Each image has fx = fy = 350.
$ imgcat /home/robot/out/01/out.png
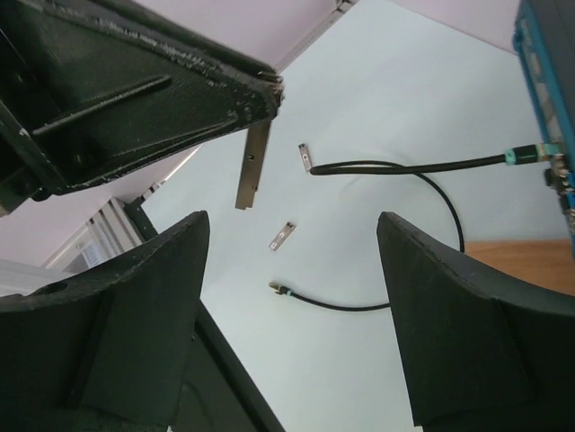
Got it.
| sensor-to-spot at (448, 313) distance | 0.084 m |
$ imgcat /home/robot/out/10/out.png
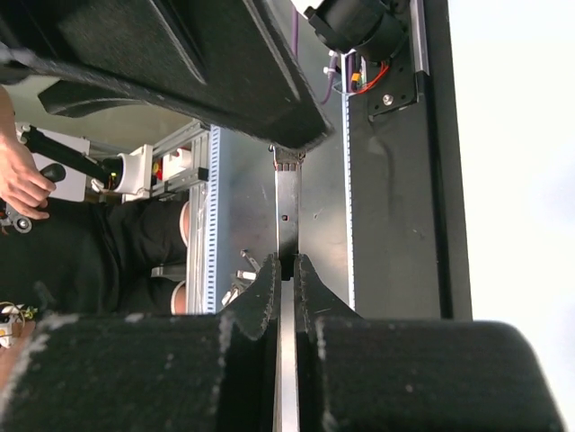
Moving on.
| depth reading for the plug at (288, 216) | 0.138 m |
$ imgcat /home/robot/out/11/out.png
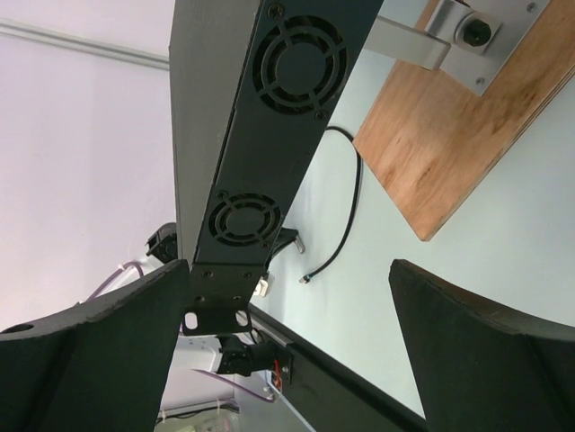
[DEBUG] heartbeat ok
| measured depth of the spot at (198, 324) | 0.213 m |
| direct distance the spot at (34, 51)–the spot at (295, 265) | 0.850 m |
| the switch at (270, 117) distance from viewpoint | 0.146 m |
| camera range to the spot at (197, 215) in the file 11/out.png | 0.189 m |
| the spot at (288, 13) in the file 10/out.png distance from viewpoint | 0.742 m |
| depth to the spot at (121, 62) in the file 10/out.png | 0.102 m |
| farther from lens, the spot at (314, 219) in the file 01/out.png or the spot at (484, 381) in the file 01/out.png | the spot at (314, 219) in the file 01/out.png |
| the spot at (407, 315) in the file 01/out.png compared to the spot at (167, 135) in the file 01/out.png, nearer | the spot at (407, 315) in the file 01/out.png |
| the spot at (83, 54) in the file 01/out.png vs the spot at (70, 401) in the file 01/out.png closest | the spot at (70, 401) in the file 01/out.png |
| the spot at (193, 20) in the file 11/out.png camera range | 0.276 m |
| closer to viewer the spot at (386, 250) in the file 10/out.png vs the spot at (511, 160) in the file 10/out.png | the spot at (511, 160) in the file 10/out.png |
